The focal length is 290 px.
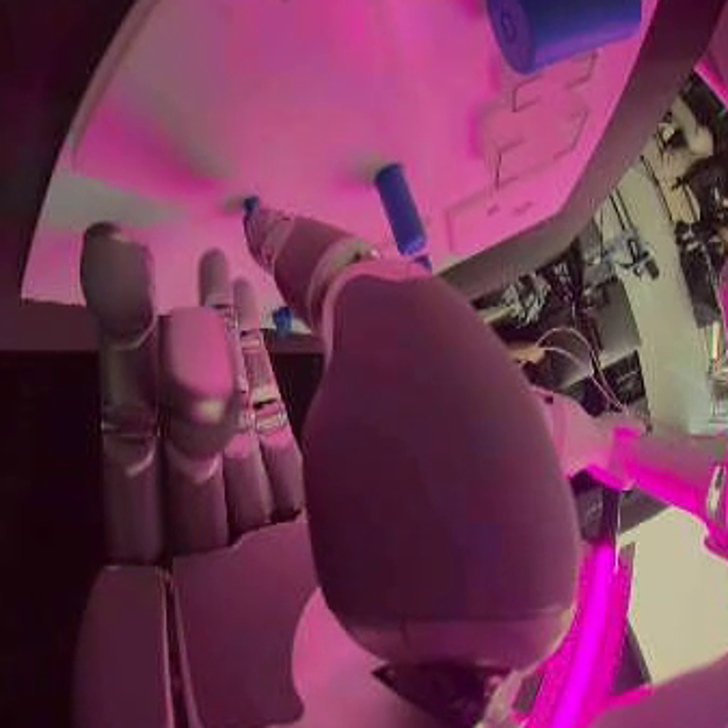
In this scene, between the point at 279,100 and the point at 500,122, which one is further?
the point at 500,122

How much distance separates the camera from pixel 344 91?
0.312ft

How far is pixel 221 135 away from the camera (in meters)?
0.086

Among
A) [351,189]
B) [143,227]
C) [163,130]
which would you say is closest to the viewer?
[163,130]

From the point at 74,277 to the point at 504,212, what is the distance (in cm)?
34.6

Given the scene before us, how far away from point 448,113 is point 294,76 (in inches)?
3.34

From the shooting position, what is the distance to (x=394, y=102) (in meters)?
0.110

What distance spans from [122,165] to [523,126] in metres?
0.198

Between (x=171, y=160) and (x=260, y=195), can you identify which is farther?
(x=260, y=195)

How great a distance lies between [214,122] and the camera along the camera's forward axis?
80 millimetres

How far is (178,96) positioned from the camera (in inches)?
2.53

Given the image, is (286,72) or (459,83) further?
(459,83)

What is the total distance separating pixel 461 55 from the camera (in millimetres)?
95

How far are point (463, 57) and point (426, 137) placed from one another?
44 mm

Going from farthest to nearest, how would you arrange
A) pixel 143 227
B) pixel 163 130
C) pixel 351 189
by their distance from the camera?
pixel 351 189 > pixel 143 227 > pixel 163 130

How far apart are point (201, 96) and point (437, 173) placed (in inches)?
5.86

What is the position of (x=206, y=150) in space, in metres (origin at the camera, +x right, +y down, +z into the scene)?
(-0.059, -0.066, 0.088)

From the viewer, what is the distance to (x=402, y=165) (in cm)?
15.2

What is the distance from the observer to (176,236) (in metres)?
0.120

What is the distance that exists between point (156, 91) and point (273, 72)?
39 millimetres

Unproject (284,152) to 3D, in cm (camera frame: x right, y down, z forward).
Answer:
(-3.3, -7.4, 10.9)

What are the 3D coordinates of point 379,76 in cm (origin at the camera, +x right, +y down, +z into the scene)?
(0.9, -9.1, 9.4)

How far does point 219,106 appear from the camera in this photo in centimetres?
7.6
